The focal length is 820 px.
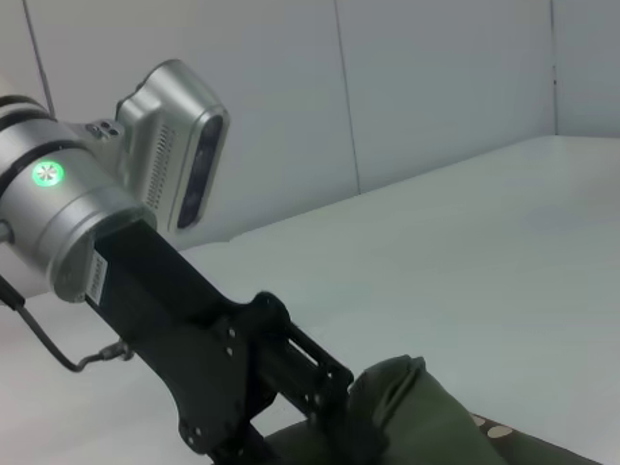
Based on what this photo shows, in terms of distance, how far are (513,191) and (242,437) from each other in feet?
2.369

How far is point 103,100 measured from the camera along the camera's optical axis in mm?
928

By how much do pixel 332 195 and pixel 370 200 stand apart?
0.060 meters

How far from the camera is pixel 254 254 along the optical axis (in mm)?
929

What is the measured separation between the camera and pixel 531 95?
4.252 feet

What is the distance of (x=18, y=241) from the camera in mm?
406

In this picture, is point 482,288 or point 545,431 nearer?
point 545,431

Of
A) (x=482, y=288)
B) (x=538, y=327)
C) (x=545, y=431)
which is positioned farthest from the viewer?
(x=482, y=288)

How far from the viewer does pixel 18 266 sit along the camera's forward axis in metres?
0.911

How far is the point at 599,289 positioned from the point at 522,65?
679 millimetres

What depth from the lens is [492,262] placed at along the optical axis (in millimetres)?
780

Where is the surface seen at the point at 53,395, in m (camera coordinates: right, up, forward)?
(-0.198, -0.126, 0.638)

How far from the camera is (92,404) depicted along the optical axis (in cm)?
61.1

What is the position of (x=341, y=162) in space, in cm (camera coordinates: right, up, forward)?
(4.3, 9.6, 112.8)

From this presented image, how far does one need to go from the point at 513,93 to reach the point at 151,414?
887 mm

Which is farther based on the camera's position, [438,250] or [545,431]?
[438,250]

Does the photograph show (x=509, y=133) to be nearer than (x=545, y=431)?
No

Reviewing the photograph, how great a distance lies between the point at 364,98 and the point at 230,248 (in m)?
0.309

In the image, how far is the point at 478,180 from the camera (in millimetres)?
1113

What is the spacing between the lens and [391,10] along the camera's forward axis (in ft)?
3.689

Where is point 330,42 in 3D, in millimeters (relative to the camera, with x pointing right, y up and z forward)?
(27, 247, 1081)

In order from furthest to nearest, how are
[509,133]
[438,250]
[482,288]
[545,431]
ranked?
[509,133] > [438,250] > [482,288] > [545,431]

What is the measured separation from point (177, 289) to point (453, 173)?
2.769 feet
